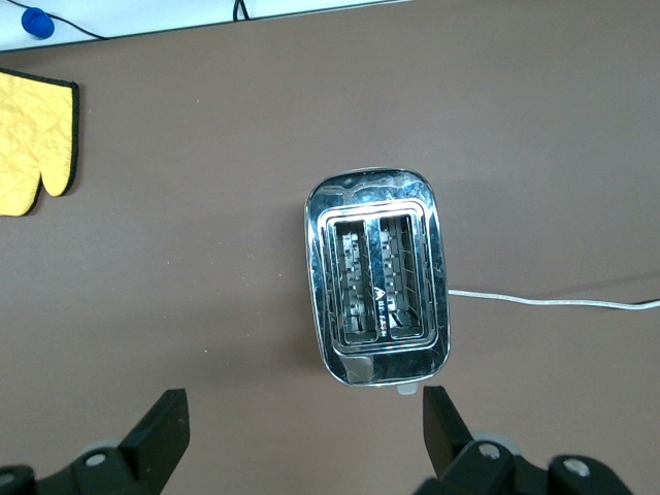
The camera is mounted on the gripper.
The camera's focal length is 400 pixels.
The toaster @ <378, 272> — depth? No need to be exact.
45 cm
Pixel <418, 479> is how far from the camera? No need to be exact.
64 cm
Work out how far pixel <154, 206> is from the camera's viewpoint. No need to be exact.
64 cm
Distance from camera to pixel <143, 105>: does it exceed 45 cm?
yes
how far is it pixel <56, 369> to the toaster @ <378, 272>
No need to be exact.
56 cm
